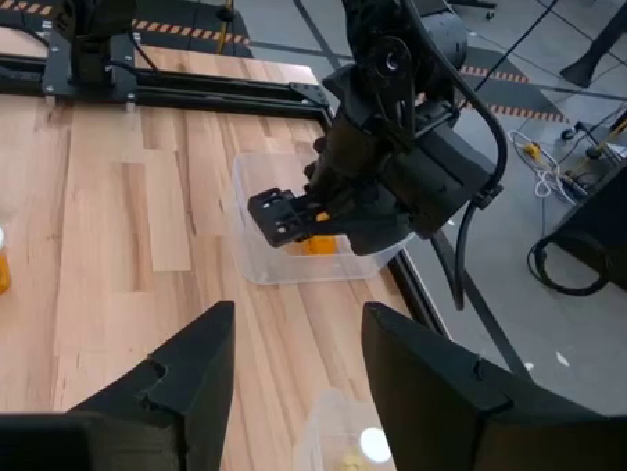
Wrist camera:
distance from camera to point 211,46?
roughly 97.3 inches
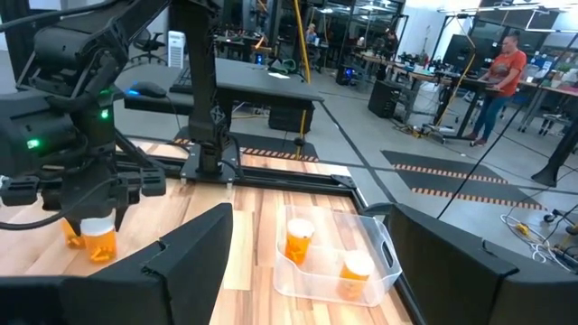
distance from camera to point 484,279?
roughly 2.5 inches
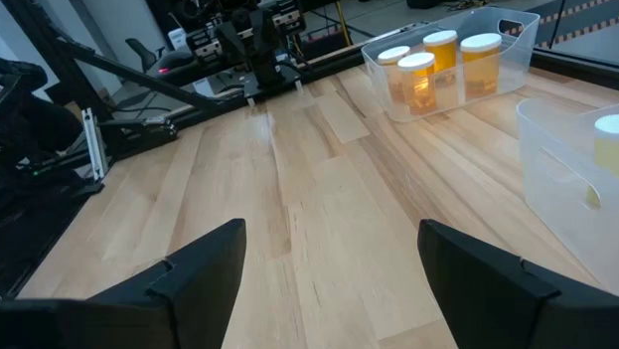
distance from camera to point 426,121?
roughly 16.5 inches
